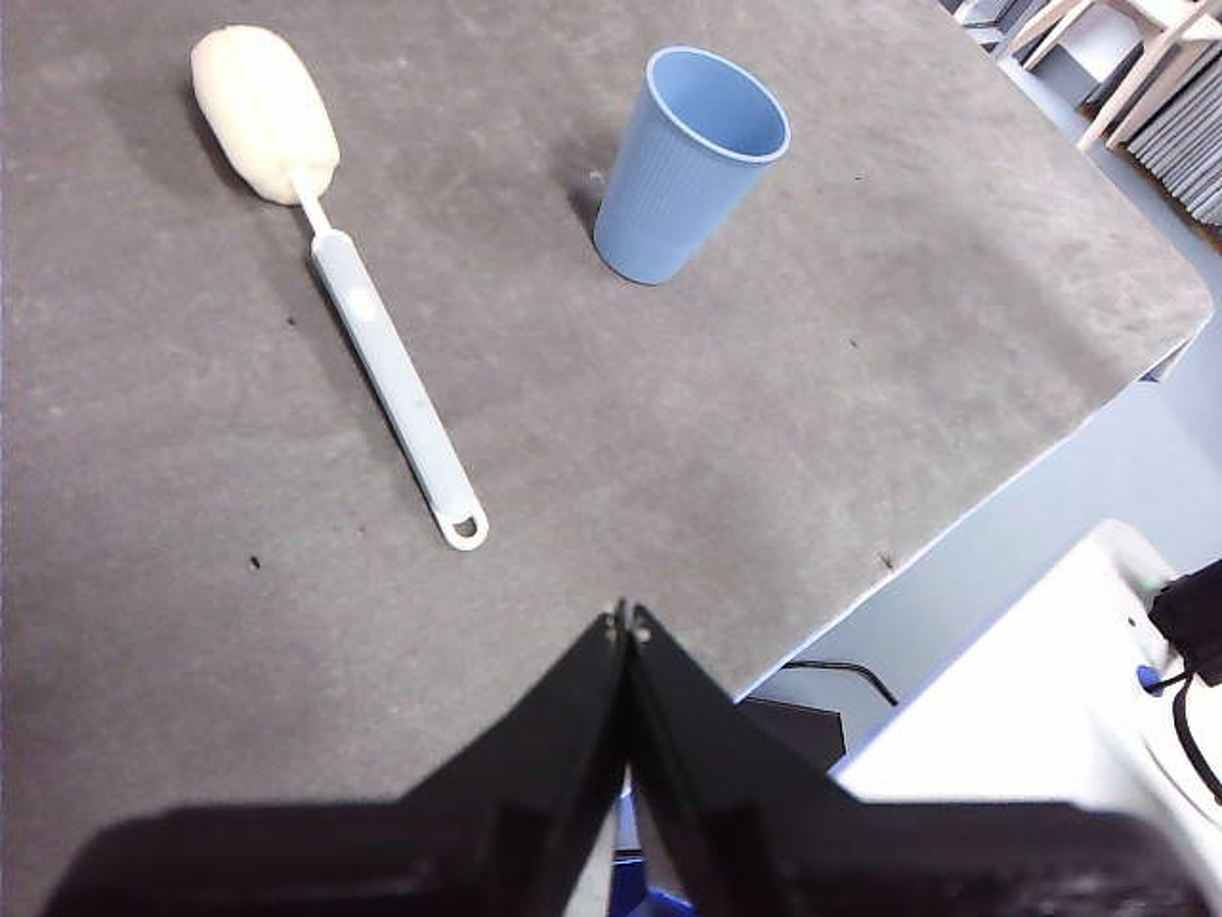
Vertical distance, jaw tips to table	21.9 cm.
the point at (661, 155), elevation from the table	9.5 cm.
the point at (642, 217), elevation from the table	5.2 cm.
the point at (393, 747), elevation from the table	0.0 cm.
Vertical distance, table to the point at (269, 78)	4.6 cm.
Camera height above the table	33.3 cm.
